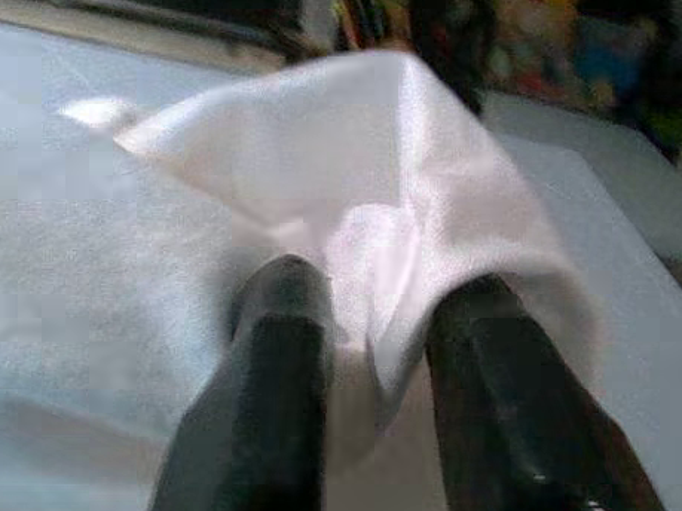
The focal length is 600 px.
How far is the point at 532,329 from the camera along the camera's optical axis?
0.238 feet

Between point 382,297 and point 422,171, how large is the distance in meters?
0.030

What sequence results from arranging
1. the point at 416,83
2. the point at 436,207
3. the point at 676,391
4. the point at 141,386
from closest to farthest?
1. the point at 141,386
2. the point at 436,207
3. the point at 416,83
4. the point at 676,391

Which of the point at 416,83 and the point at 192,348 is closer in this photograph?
the point at 192,348

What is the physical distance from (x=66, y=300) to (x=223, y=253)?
0.023 meters

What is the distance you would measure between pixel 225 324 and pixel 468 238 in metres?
0.037

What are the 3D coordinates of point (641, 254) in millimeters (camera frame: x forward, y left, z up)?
(560, -273, 0)

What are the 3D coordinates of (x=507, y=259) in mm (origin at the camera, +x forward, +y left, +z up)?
(84, -23, -1)

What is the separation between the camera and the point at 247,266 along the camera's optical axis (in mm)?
86

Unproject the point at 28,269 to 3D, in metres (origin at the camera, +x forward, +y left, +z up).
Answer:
(0.083, 0.044, -0.002)

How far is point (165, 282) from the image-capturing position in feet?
0.276

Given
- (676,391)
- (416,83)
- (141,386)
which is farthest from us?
(676,391)

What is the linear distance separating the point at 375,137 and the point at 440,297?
5.7cm

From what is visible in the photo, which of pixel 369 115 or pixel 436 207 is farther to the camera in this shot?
pixel 369 115

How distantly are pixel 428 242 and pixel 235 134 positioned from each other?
2.21 inches

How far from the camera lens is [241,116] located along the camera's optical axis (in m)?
0.126

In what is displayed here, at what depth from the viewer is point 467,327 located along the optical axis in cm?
7.3

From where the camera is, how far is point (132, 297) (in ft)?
0.274

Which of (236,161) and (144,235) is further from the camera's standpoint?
(236,161)

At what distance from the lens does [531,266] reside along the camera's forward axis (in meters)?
0.086

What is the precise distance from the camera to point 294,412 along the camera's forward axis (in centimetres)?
6.2

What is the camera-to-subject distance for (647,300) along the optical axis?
1.594ft
